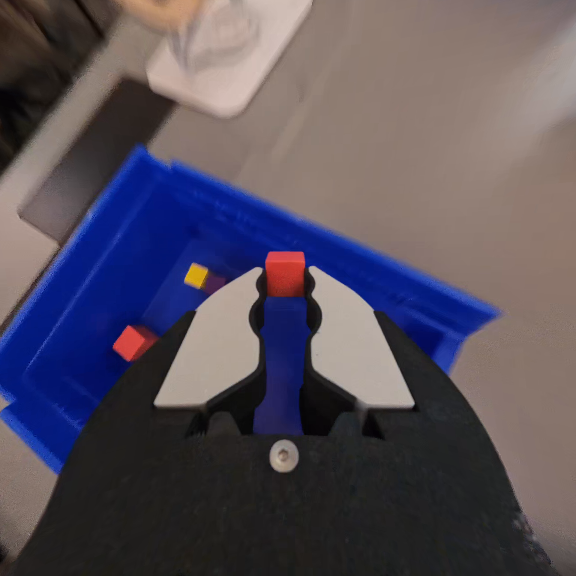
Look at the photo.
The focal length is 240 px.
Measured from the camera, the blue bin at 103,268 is 211 mm away.
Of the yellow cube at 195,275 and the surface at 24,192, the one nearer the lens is the yellow cube at 195,275.
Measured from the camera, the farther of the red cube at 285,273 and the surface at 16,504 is the surface at 16,504.
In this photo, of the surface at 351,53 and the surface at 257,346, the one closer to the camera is the surface at 257,346.
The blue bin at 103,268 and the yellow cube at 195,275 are 77 mm apart.
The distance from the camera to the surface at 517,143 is 258 mm.
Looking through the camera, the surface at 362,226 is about 264 mm away.
